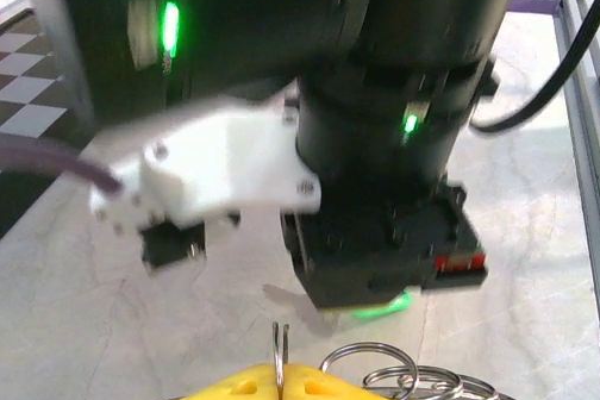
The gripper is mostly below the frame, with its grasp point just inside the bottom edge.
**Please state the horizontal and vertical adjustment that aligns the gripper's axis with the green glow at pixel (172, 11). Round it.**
Left by 2 cm, then up by 7 cm

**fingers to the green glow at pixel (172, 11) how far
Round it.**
7 cm

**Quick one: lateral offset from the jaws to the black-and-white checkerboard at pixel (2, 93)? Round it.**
Left by 24 cm

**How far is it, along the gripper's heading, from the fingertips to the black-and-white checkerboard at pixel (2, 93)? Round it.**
34 cm

